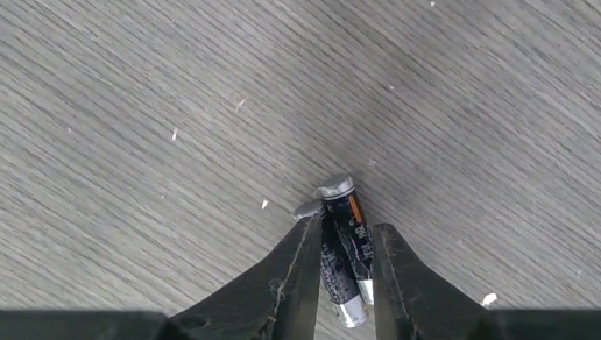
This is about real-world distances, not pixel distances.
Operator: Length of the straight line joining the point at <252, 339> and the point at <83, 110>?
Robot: roughly 12.2cm
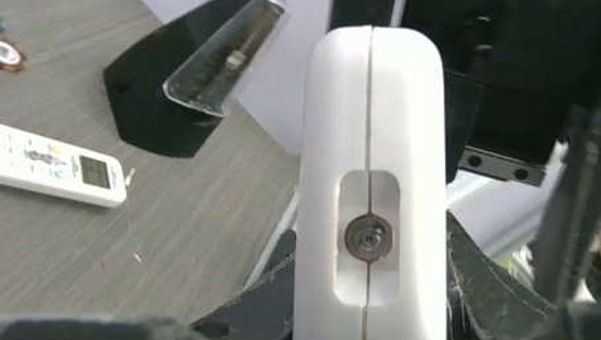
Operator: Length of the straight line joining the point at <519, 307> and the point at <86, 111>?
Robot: roughly 56.7cm
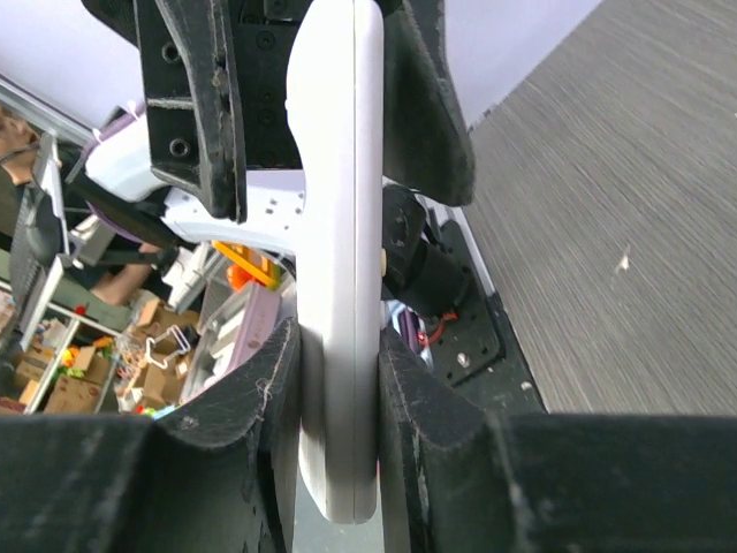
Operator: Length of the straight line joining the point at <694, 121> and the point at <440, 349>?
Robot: roughly 27.3cm
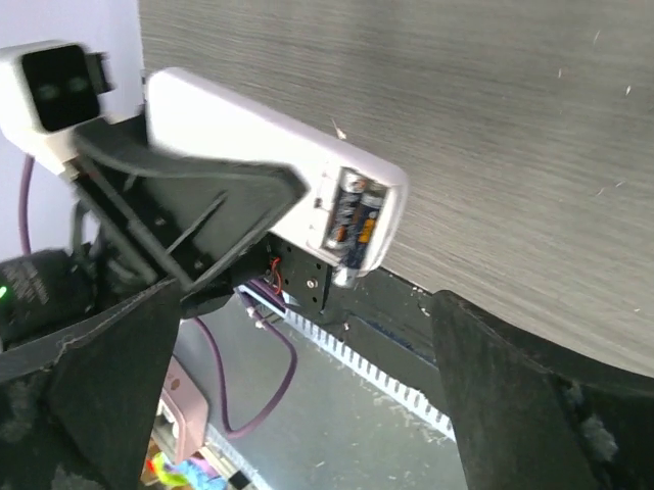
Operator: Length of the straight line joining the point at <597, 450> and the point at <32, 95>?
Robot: roughly 26.7cm
